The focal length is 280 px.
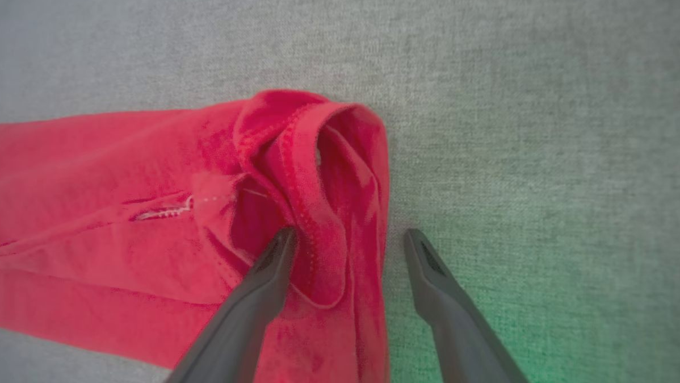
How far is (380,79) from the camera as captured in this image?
0.109 m

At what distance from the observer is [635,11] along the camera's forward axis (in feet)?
0.288

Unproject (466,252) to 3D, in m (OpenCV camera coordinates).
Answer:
(0.042, 0.020, 0.092)

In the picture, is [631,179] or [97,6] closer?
[631,179]

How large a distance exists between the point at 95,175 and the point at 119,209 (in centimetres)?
2.1

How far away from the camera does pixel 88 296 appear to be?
5.51 inches

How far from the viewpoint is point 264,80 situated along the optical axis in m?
0.124

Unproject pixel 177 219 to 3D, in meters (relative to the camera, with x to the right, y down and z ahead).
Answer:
(-0.066, 0.011, 0.115)

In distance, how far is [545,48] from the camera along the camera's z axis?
9.4cm

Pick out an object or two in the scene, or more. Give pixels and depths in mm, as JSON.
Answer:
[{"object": "red garment", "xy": [96, 170], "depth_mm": 127}]

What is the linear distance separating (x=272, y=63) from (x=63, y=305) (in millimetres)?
167

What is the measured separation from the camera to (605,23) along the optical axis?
9.0cm

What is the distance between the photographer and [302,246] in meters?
0.101

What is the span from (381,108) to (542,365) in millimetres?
99

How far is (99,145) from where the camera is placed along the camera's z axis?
0.140 meters

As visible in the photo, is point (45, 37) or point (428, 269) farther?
point (45, 37)

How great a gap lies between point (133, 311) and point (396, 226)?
129 millimetres

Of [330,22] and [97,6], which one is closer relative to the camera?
[330,22]
